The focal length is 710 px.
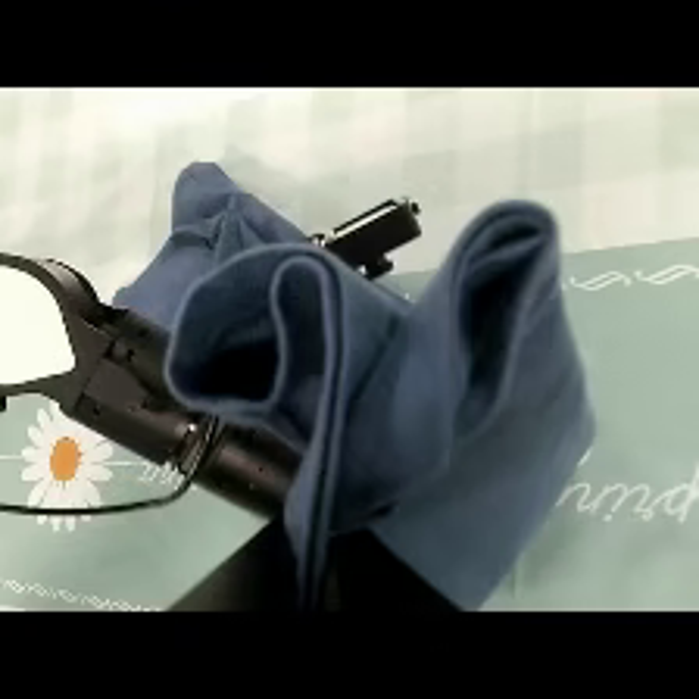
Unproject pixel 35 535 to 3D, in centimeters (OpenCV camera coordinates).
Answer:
(-23.8, 13.1, 63.8)

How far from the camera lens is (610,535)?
38.4 cm

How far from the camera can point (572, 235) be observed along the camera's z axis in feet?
1.365

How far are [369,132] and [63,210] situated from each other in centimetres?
32.1

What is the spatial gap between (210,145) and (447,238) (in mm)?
231

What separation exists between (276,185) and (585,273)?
0.782 feet

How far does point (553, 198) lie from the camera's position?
1.392ft

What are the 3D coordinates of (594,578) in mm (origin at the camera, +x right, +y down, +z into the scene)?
(156, 102, 385)

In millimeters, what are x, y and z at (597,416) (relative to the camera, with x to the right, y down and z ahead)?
(163, 16, 396)

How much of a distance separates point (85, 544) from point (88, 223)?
0.940 ft

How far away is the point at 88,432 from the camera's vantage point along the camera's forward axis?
2.041 ft

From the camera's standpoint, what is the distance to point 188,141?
1.949 ft

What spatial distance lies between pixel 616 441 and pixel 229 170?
351 mm

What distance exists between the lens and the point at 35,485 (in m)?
0.649

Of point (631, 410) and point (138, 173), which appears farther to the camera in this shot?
point (138, 173)

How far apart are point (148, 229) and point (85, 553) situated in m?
0.279

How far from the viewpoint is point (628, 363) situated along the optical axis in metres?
0.391

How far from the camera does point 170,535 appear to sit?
55.3cm

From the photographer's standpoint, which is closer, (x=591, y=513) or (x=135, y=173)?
(x=591, y=513)

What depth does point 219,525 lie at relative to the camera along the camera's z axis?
1.730ft
